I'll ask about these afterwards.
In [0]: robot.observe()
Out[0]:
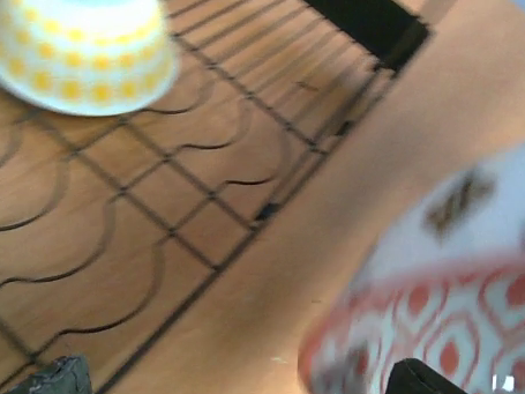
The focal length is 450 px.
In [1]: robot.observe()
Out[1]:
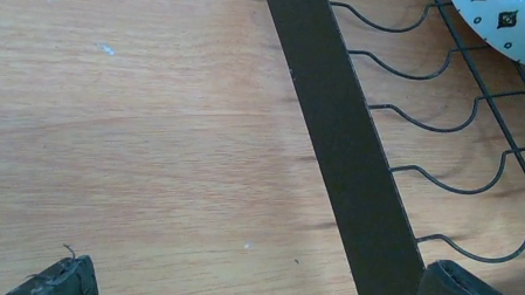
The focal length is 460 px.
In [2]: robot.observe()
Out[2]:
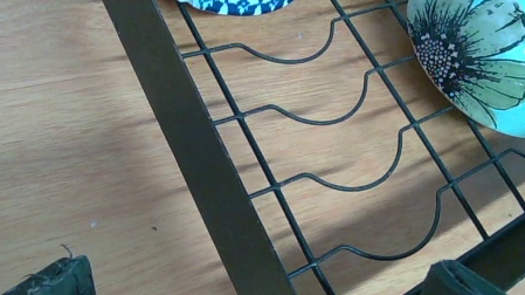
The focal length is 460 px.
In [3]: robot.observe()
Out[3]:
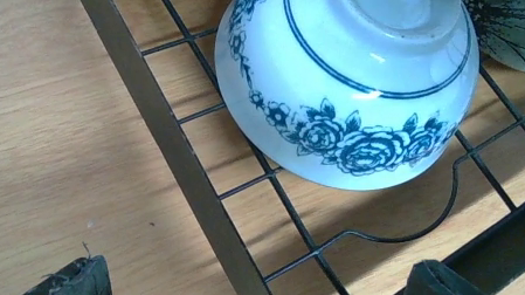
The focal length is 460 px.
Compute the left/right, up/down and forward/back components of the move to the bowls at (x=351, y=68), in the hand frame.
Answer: 3.1 centimeters to the right, 2.1 centimeters up and 7.8 centimeters forward
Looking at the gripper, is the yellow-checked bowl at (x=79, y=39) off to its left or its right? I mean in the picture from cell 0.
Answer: Left
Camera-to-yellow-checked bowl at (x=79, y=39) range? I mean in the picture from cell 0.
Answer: ~24.0 centimeters
